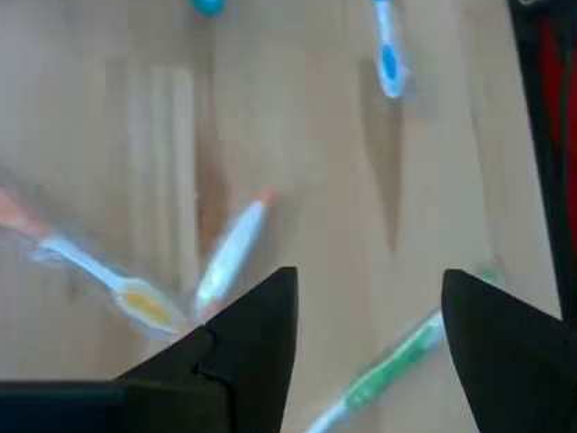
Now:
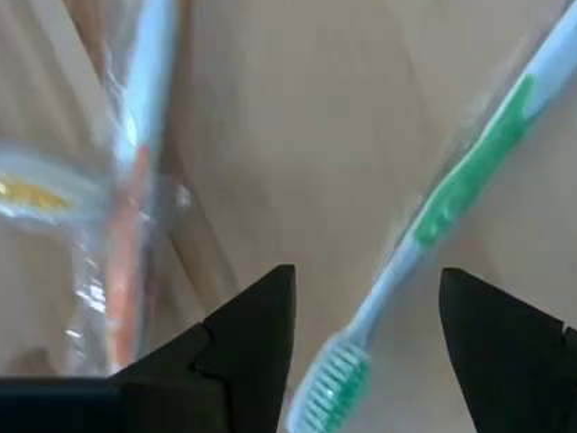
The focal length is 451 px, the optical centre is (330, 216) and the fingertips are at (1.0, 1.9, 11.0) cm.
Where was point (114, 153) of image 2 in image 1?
[195, 298]
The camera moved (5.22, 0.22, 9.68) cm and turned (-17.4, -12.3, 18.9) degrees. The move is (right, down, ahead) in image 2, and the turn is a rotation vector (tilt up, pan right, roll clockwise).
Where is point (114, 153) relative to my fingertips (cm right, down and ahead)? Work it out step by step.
Same point in image 1: (195, 298)
Lens distortion: small
Corrected for the turn = (195, 298) rotated by (17.4, 12.3, -18.9) degrees = (306, 183)
Parallax in x = 306 − 114 = 192 px
Pixels from centre = 306 − 330 = -24 px
Depth = (focal length × move right − pixels from centre × move ahead) / parallax = (451 × 5.22 − (-24) × 9.68) / 192 = (2354.22 − (-232.32)) / 192 = 2586.54 / 192 = 13.5 cm
Right of the camera = (x − centre x) × depth / focal length = (114 − 330) × 13.5 / 451 = -6.5 cm
Down from the camera = (y − centre y) × depth / focal length = (153 − 216) × 13.5 / 451 = -1.9 cm
From the fingertips = (right, down, depth) − fingertips = (-6.5, -1.9, 13.5) − (1.0, 1.9, 11.0) = (-7.5, -3.8, 2.5) cm
Would the fingertips close on that exact spot? no
